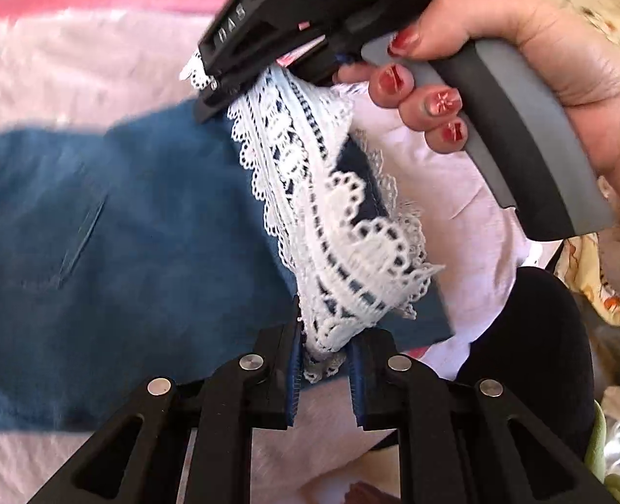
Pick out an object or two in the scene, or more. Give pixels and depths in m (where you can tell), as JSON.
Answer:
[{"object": "dark garment", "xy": [533, 347], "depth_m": 0.207}, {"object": "white lace hem", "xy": [348, 235]}]

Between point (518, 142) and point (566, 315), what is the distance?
0.849 feet

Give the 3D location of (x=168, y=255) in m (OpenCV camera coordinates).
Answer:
(-0.068, 0.003, 0.133)

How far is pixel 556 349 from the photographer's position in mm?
195

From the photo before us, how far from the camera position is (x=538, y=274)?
0.878 feet

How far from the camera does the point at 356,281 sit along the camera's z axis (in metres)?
0.086

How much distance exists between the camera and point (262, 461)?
11.8cm

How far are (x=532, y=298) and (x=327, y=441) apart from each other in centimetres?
24.5

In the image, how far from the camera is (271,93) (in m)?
0.134

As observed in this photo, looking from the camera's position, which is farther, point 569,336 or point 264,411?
point 569,336

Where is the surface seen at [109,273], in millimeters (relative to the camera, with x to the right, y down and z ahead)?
(-91, 11, 114)

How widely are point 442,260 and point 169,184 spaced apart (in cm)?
20.8

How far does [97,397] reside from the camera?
8.5cm

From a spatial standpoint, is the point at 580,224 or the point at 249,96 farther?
the point at 249,96

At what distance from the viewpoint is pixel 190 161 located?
0.164 m

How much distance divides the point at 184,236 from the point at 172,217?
0.013 m

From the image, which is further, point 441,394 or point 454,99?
point 454,99

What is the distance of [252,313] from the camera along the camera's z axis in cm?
13.3
